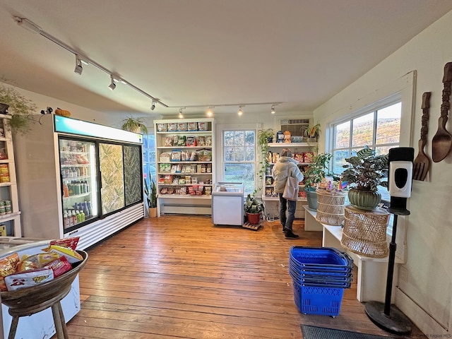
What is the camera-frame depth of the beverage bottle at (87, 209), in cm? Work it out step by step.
Edge pixels: (84, 201), (88, 217)
Physical size across the line of sight: about 25.8 cm
Size in the image = sqrt((88 - 84)^2 + (217 - 201)^2) = 16 px
Focal length: about 200 px
Depth = focal length * physical size / size in the image = 200 * 25.8 / 16 = 322.5 cm
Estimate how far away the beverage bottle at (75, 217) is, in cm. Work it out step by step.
Edge pixels: (73, 209), (75, 224)
Physical size across the line of sight: about 21.6 cm
Size in the image = sqrt((75 - 73)^2 + (224 - 209)^2) = 15 px
Depth = focal length * physical size / size in the image = 200 * 21.6 / 15 = 288.0 cm
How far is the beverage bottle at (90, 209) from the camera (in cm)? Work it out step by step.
Edge pixels: (88, 201), (91, 215)
Physical size across the line of sight: about 24.5 cm
Size in the image = sqrt((91 - 88)^2 + (215 - 201)^2) = 14 px
Depth = focal length * physical size / size in the image = 200 * 24.5 / 14 = 350.0 cm
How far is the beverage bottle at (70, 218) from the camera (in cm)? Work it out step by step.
Edge pixels: (67, 209), (69, 227)
Physical size across the line of sight: about 24.6 cm
Size in the image = sqrt((69 - 67)^2 + (227 - 209)^2) = 18 px
Depth = focal length * physical size / size in the image = 200 * 24.6 / 18 = 273.3 cm
